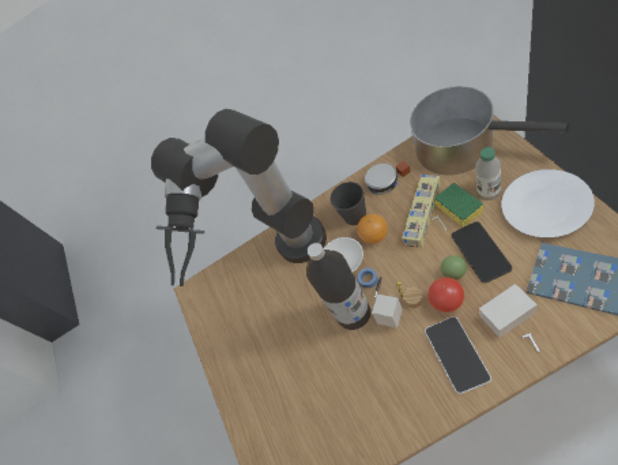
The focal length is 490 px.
the bottle seen at 338,287 depth estimate - 1.0 metres
further back: the plate seen at 547,203 or the pot seen at 459,124 - the pot
z offset the spot at pixel 87,348 from the book seen at 583,278 - 1.1 metres
depth at the spot at pixel 324,206 - 1.4 metres
depth reading for the spot at pixel 571,262 - 1.1 metres
